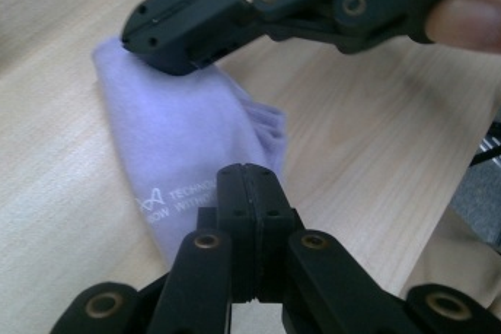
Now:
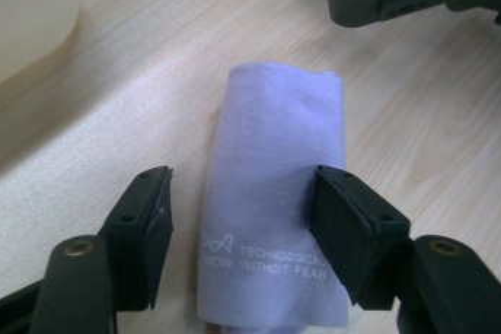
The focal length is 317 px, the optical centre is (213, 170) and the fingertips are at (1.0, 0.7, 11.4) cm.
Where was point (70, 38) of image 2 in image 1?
out of view
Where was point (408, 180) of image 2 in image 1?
[326, 141]
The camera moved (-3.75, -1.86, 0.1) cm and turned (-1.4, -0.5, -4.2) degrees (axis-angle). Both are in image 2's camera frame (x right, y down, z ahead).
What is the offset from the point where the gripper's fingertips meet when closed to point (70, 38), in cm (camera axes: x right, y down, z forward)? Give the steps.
Same point in image 1: out of view, so can't triangulate
Depth: about 12.0 cm
Right of the camera = (x - centre x) * depth / focal length = (70 - 213) * 12.0 / 317 = -5.4 cm
Down from the camera = (y - centre y) * depth / focal length = (38 - 170) * 12.0 / 317 = -5.0 cm
Offset = (right, down, depth) - fingertips = (-5.4, -5.0, 12.0) - (1.0, 0.7, 11.4) = (-6.4, -5.7, 0.6) cm
Between the fingers? no
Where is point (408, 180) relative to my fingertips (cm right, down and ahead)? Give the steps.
Same point in image 1: (326, 141)
Lens distortion: small
With the camera's turn undone = (326, 141) rotated by (1.4, 0.5, 4.2) degrees = (331, 142)
Disparity in x = 331 - 408 = -77 px
Pixels from centre = 331 - 213 = 118 px
Depth = (focal length * move right - pixels from centre * move ahead) / disparity = (317 * (-3.75) - 118 * 0.1) / (-77) = (-1188.75 - 11.8) / (-77) = -1200.55 / (-77) = 15.6 cm
Right of the camera = (x - centre x) * depth / focal length = (408 - 213) * 15.6 / 317 = 9.6 cm
Down from the camera = (y - centre y) * depth / focal length = (180 - 170) * 15.6 / 317 = 0.5 cm
Offset = (right, down, depth) - fingertips = (9.6, 0.5, 15.6) - (1.0, 0.7, 11.4) = (8.6, -0.2, 4.2) cm
Between the fingers? no
